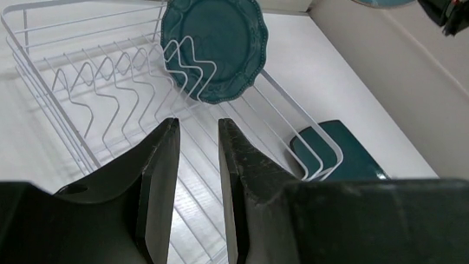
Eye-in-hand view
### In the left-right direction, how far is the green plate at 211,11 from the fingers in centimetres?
Should be 0.8 centimeters right.

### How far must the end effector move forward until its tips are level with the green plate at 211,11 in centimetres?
It's 33.1 centimeters.

